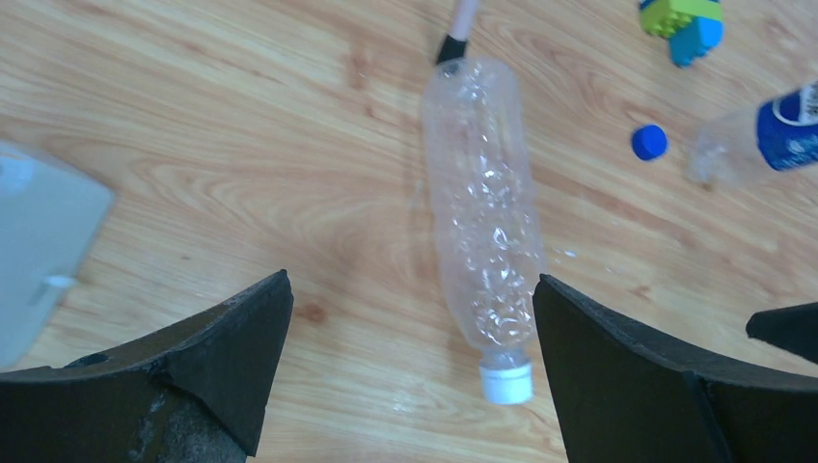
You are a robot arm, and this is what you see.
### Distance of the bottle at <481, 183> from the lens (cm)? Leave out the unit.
26.5

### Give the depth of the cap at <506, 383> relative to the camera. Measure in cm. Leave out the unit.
24.1

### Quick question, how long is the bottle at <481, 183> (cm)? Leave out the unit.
22.1

